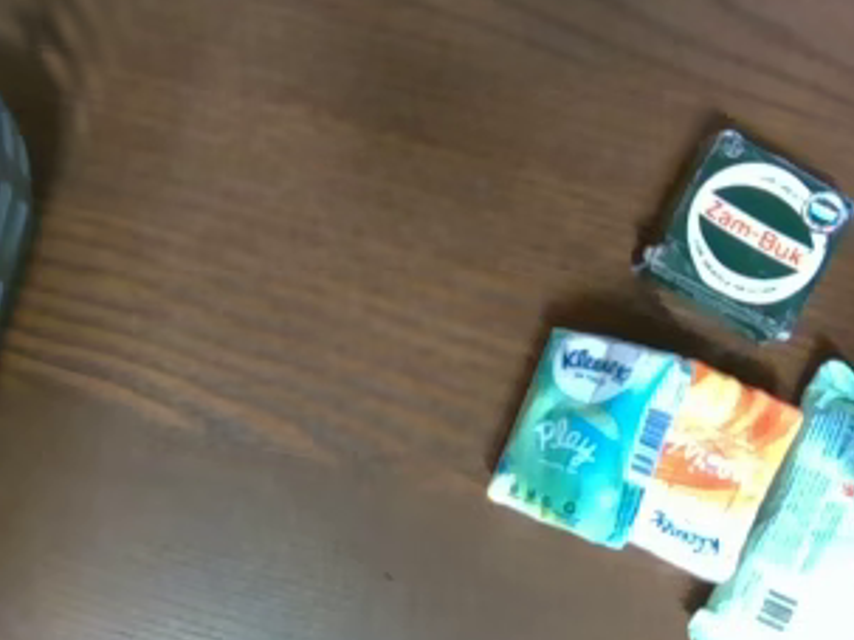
Would the test x < width / 2 evaluate to true for the mint wipes pack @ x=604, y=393?
no
If this photo were flipped horizontally, which side would the mint wipes pack be on, right or left?
left
Imagine arms parked at each side of the frame. Which arm, left or right, would need to stretch less to reach the dark green round-labelled Zam-Buk tin @ x=759, y=218?
right
